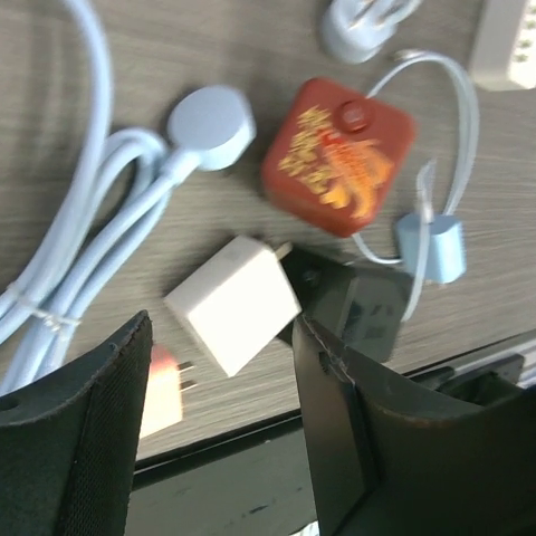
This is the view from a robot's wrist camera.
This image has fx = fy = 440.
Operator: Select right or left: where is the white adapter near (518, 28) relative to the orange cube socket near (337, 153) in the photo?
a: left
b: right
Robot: b
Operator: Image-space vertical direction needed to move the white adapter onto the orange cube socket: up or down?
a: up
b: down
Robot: b
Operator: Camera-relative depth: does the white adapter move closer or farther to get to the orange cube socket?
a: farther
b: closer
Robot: b
